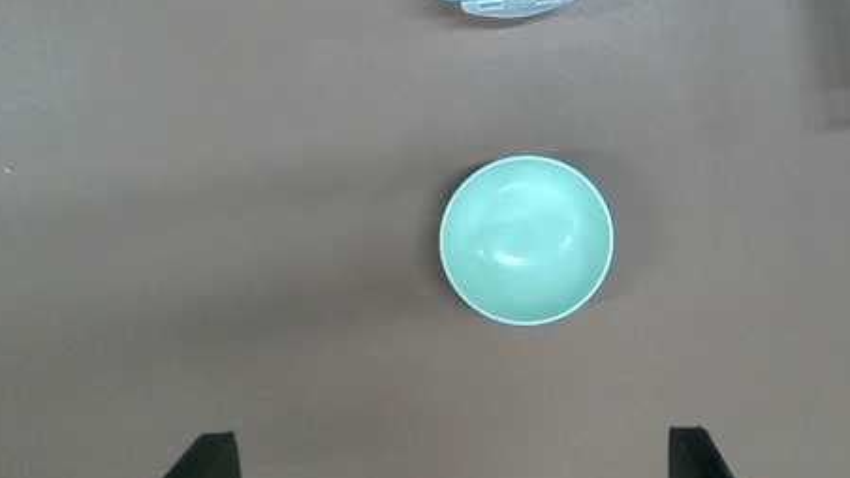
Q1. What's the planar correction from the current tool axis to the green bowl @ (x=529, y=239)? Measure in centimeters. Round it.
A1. The sideways and vertical offset from the gripper's axis to the green bowl @ (x=529, y=239) is 4 cm to the right and 4 cm down.

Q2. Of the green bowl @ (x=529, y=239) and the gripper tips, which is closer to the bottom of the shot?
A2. The gripper tips are nearer the bottom of the shot than the green bowl @ (x=529, y=239).

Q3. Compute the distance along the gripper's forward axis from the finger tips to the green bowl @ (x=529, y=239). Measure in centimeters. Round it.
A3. Counting only the direction the gripper points, the green bowl @ (x=529, y=239) is ahead of the jaw tips by 44 cm.

